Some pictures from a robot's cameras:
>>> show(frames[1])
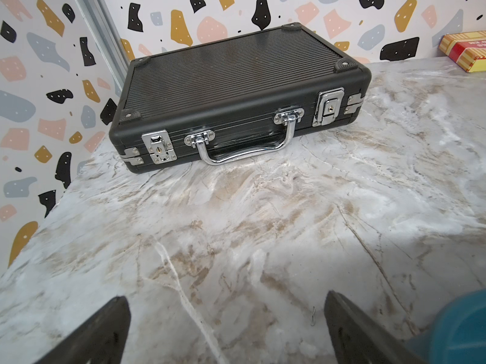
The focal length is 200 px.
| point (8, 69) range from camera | 23.9 cm |
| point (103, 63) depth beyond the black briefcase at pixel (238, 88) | 16.1 cm |
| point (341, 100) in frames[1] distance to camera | 24.1 cm |
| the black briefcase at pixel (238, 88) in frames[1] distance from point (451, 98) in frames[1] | 28.3 cm |
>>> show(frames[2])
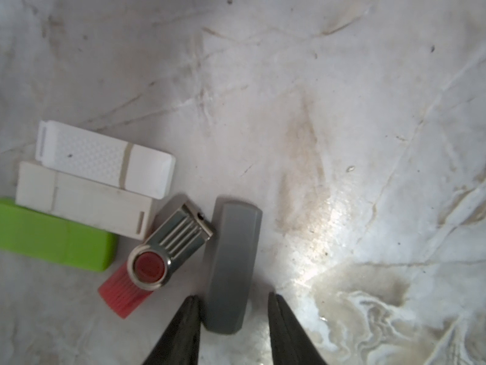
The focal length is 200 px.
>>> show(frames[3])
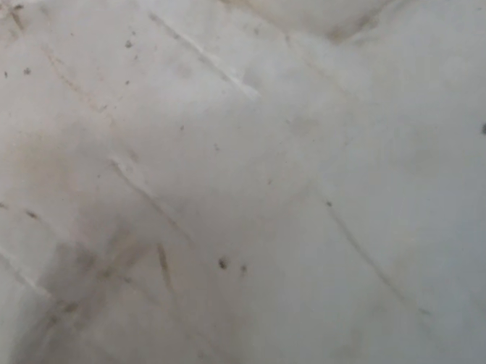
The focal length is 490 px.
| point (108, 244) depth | 10.8 cm |
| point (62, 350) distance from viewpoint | 10.4 cm |
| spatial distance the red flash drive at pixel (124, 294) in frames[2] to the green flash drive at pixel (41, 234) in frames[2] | 3.8 cm |
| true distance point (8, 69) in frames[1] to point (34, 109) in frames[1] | 4.7 cm |
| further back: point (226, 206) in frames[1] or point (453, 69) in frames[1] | point (453, 69) in frames[1] |
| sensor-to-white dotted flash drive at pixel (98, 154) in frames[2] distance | 7.4 cm |
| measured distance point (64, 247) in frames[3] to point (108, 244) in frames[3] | 1.0 cm |
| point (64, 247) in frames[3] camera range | 10.6 cm |
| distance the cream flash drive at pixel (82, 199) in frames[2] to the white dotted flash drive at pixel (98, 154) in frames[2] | 1.7 cm |
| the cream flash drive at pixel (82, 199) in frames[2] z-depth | 7.4 cm |
